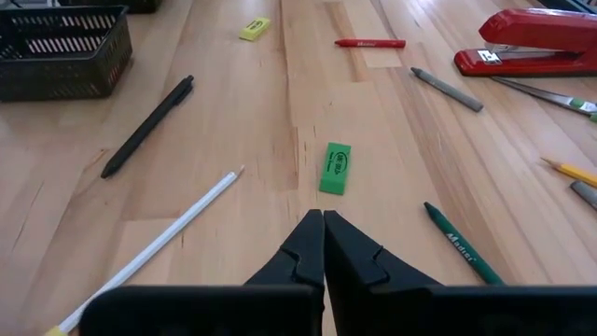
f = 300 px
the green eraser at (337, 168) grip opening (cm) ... 2
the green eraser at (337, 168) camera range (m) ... 0.25
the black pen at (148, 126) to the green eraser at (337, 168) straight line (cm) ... 18
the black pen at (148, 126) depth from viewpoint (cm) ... 28
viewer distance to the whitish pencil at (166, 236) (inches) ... 9
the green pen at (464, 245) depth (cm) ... 21
